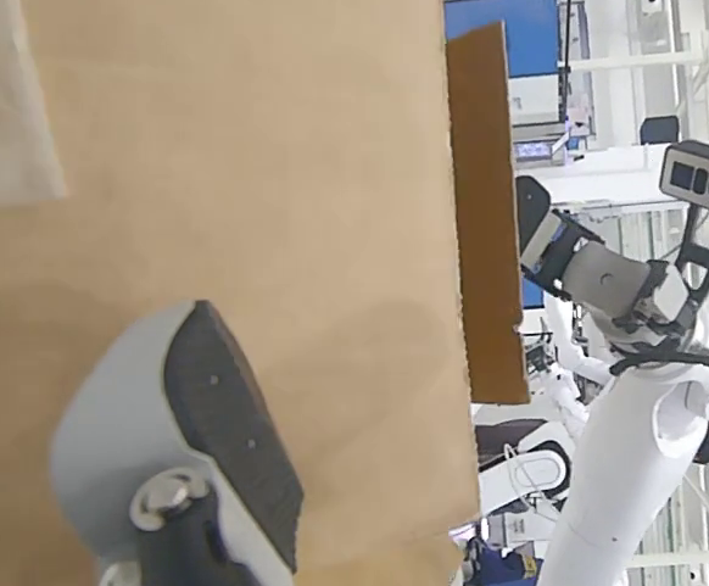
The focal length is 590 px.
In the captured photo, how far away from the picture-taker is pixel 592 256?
34.2 cm

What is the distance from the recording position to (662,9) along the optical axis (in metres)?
5.587

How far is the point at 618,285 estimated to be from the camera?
32.6 cm

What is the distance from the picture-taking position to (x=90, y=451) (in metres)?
0.094

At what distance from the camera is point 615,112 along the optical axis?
603.5 centimetres

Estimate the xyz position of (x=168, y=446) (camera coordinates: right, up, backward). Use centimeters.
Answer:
(-2.6, -2.2, -9.3)

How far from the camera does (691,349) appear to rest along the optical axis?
364 mm

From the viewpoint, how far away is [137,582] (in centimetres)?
8.7

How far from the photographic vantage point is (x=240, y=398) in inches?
4.34

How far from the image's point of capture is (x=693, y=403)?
16.31 inches
